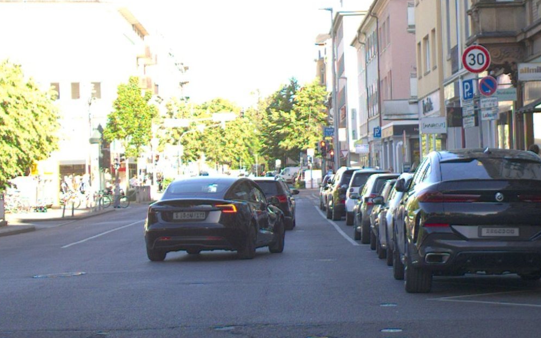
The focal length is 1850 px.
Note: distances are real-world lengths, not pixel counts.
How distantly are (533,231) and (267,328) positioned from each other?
4.25 meters

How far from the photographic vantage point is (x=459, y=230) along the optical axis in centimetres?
2070

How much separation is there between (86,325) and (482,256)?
15.6 ft

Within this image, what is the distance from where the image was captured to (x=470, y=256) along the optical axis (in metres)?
20.6

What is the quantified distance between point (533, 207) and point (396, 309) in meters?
2.07

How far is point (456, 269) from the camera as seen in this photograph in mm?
20751

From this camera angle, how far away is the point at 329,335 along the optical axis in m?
16.7

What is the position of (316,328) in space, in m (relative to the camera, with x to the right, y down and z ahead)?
(0.43, 1.49, 17.39)

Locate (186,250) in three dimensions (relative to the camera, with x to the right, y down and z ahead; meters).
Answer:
(-1.41, 1.35, 30.94)

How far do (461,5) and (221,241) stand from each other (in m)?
38.0

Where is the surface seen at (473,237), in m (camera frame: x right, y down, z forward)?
(2.27, 0.76, 20.70)

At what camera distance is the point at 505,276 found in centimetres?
2114

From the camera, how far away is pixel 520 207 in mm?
20638

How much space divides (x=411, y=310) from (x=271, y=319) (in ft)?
5.94

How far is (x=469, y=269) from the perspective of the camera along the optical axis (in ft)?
67.9

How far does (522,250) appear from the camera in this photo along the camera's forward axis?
67.4ft

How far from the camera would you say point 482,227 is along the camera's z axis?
811 inches
